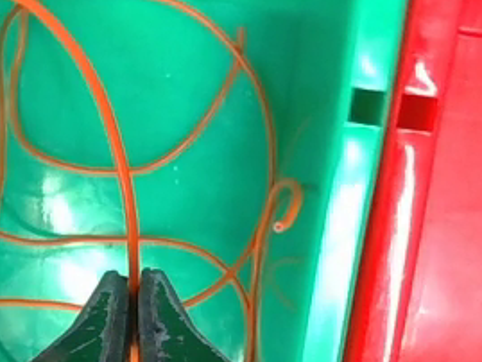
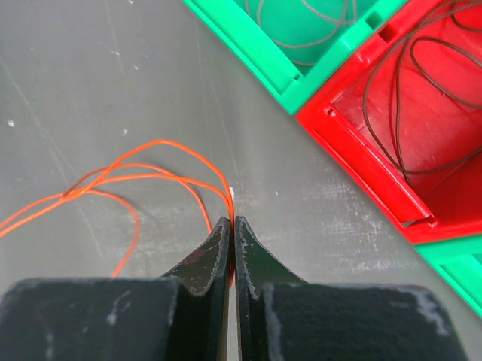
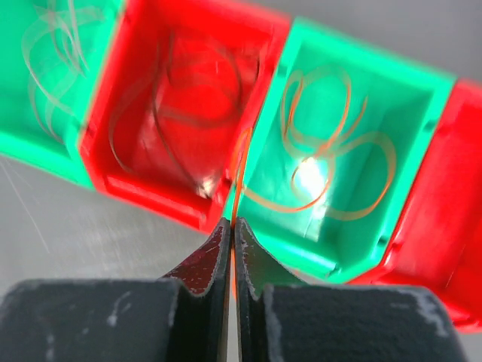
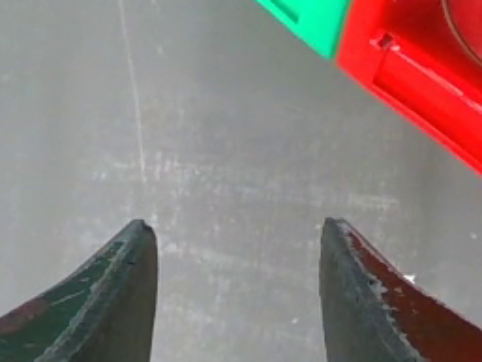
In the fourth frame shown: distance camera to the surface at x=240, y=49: 29.2 centimeters
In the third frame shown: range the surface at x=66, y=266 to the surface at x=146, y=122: 17.8 centimeters
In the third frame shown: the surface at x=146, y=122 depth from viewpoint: 29.5 centimeters
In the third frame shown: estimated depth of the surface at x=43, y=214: 31.2 centimeters
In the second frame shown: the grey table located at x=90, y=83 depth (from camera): 25.4 centimeters
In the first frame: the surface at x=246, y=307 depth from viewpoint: 22.5 centimeters
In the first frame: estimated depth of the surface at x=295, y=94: 20.9 centimeters
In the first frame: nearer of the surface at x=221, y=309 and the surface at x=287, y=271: the surface at x=287, y=271
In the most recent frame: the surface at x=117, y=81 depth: 31.5 centimeters
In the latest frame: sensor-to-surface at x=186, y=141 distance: 30.4 centimeters
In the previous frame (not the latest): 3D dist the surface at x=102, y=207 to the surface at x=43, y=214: 6.7 centimeters
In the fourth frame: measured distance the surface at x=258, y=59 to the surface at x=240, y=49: 0.8 centimeters
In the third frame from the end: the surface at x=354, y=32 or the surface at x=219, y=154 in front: the surface at x=354, y=32
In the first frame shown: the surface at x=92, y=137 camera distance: 21.9 centimeters
